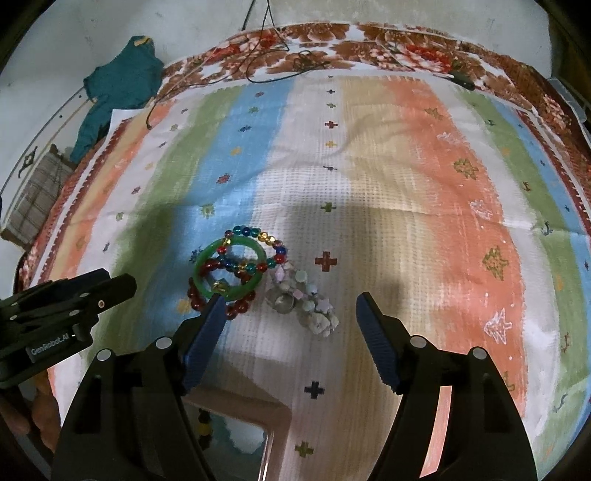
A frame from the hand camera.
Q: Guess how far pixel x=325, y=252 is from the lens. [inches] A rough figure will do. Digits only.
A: 8
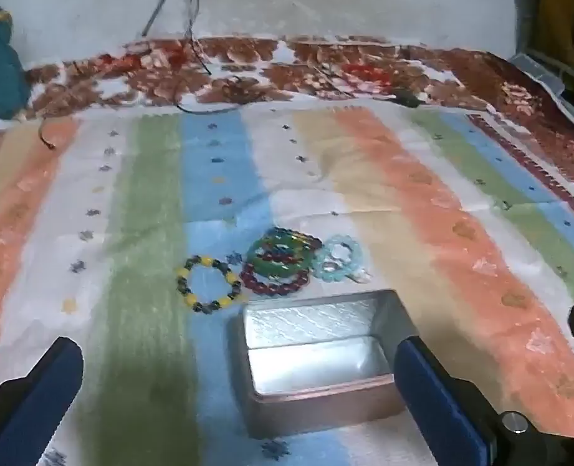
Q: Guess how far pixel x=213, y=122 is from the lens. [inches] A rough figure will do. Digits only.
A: 29
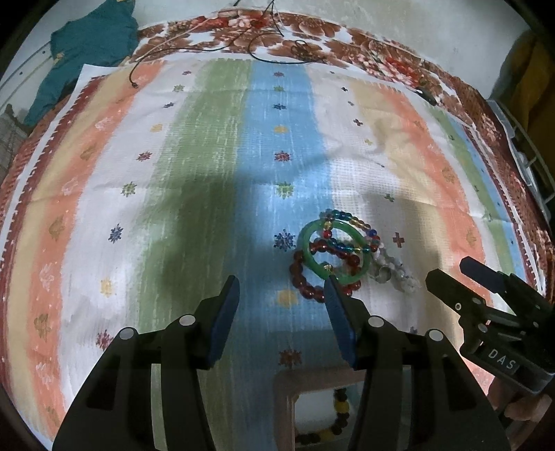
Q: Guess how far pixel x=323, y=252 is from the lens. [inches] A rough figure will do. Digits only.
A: 9
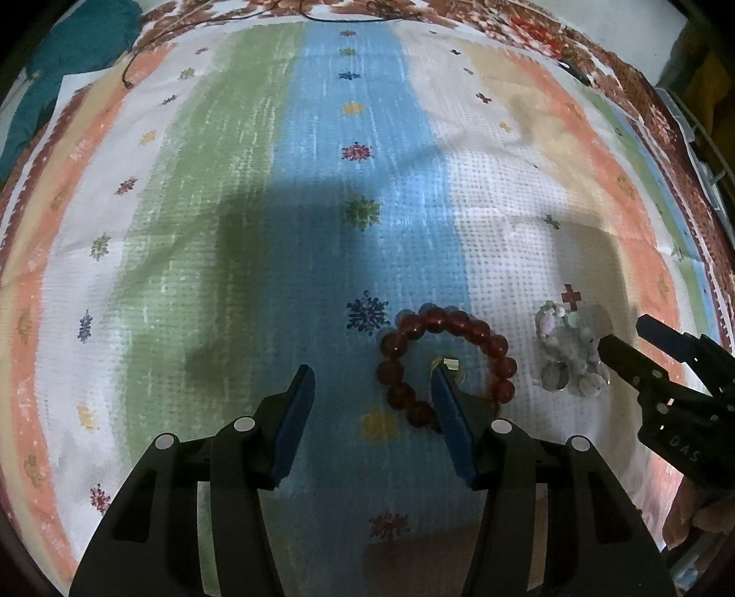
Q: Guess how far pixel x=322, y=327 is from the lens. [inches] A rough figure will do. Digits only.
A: 6
